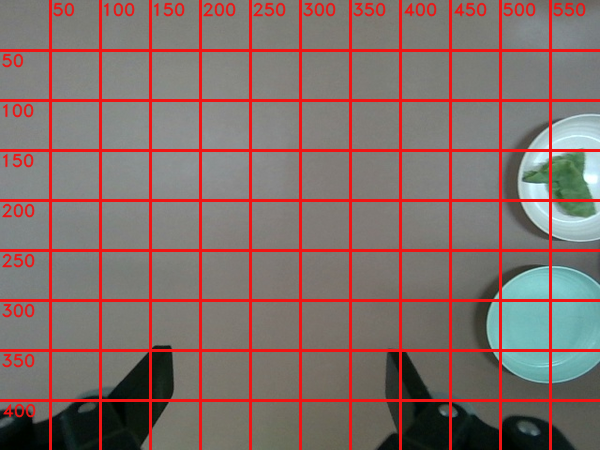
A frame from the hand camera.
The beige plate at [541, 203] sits 58.5 centimetres from the camera.
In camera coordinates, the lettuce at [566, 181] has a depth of 57.1 centimetres.
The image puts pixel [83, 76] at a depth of 63.9 centimetres.
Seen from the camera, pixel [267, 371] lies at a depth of 66.7 centimetres.
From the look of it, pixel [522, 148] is 58.9 centimetres from the camera.
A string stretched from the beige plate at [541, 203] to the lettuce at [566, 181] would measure 4.9 centimetres.
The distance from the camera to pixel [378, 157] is 61.0 centimetres.
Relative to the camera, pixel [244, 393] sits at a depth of 67.6 centimetres.
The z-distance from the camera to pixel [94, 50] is 63.3 centimetres.
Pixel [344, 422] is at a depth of 66.4 centimetres.
